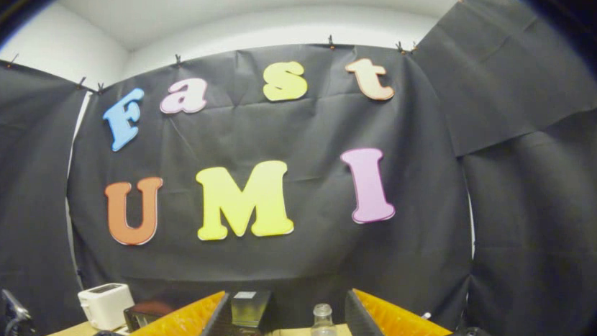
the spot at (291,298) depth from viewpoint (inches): 27
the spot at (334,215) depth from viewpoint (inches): 31
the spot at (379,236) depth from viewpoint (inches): 30
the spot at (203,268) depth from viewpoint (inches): 28
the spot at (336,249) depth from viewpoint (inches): 30
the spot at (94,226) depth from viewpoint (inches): 28
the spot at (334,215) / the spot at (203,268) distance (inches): 21
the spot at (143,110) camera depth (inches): 36
